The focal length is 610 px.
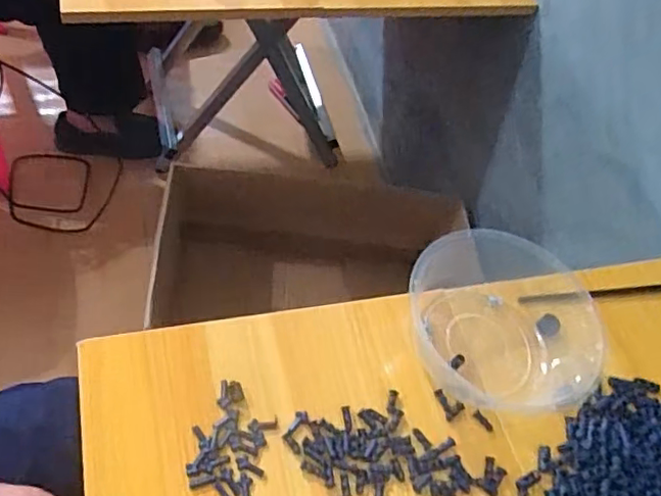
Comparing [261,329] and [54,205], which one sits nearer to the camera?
[261,329]

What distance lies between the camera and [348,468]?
0.424 metres

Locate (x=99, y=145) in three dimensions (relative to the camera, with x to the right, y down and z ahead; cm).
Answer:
(-46.1, -20.4, 115.6)

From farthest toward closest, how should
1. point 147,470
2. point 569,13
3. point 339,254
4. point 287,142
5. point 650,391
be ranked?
point 287,142, point 339,254, point 569,13, point 650,391, point 147,470

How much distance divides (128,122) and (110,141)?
5.1 centimetres

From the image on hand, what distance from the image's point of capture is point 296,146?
1.252 metres

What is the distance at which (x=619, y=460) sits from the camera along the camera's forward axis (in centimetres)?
45.8

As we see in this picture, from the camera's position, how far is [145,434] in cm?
40.5

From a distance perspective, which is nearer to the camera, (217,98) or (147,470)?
(147,470)

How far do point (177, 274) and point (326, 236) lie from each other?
284 millimetres

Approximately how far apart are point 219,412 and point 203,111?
778mm

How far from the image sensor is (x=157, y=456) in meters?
0.401

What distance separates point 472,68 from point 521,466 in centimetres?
87.4

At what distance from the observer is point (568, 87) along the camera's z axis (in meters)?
0.803

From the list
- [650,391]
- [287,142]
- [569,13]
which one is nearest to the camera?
[650,391]

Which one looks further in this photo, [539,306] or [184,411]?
[539,306]

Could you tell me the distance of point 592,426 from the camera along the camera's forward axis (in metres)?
0.479

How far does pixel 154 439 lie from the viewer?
0.405 meters

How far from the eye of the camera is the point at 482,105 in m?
1.157

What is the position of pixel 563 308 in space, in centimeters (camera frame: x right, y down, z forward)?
(19.2, 5.0, 53.4)

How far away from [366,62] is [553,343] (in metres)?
0.967

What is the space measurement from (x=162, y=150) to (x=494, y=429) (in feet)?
2.787

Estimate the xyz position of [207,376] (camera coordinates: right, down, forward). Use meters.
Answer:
(-0.090, 0.092, 0.436)
